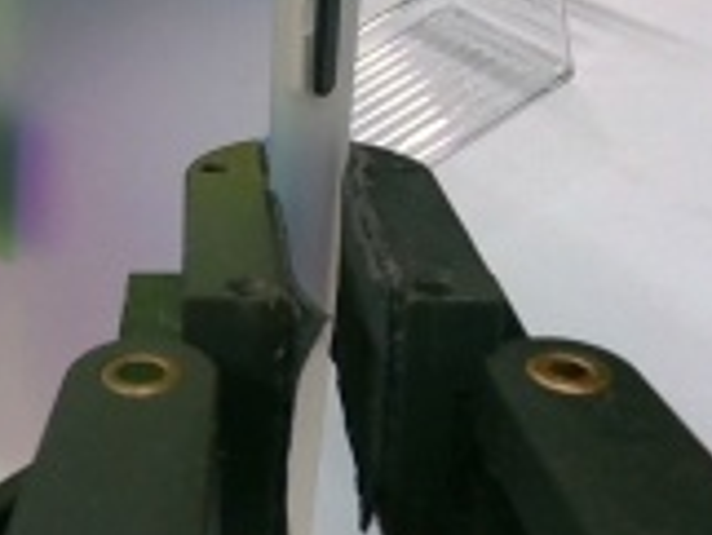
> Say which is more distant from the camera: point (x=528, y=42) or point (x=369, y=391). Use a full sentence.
Comparing point (x=528, y=42) with point (x=369, y=391), the object at greater depth is point (x=528, y=42).
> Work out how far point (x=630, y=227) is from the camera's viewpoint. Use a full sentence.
In this image, the depth of point (x=630, y=227) is roughly 34.0 centimetres.
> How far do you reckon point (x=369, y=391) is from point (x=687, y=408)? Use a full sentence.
Measured in 3D, the distance from point (x=369, y=391) to point (x=687, y=408) is 22.2 centimetres.
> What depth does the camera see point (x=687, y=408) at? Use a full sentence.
The range from the camera to point (x=687, y=408) is 28.7 centimetres.
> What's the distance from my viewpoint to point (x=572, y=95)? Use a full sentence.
From where the picture was taken, point (x=572, y=95) is about 39.8 centimetres away.
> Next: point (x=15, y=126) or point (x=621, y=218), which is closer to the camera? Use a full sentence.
Weighing point (x=15, y=126) against point (x=621, y=218) for camera distance, the nearer is point (x=15, y=126).
